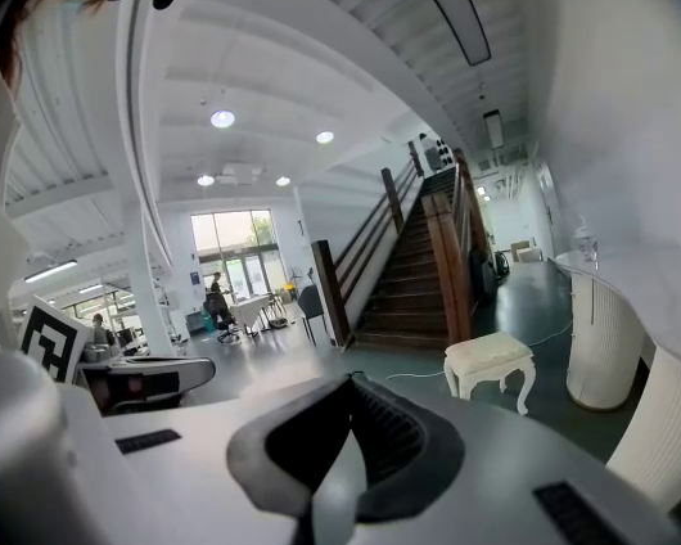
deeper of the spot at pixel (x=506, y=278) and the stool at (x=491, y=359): the spot at pixel (x=506, y=278)
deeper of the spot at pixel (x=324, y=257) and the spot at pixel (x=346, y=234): the spot at pixel (x=346, y=234)
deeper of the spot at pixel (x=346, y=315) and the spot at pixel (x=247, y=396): the spot at pixel (x=346, y=315)
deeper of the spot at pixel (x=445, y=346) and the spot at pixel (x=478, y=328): the spot at pixel (x=478, y=328)
